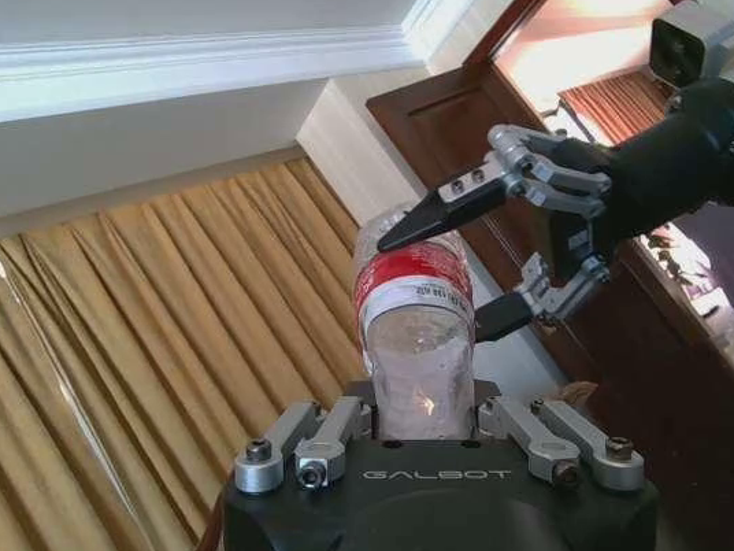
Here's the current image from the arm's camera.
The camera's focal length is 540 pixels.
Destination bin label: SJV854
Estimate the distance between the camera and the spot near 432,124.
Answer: about 2.38m
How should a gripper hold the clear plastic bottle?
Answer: Grip it gently around its sides so the thin plastic isn't crushed.
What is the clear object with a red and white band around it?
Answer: A plastic bottle
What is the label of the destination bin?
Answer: SJV854
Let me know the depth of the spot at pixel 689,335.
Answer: about 2.32m
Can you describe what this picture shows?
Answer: Two robot grippers are at a clear plastic bottle with a red and white label, in a room with yellowish-brown curtains and dark wood panelling.
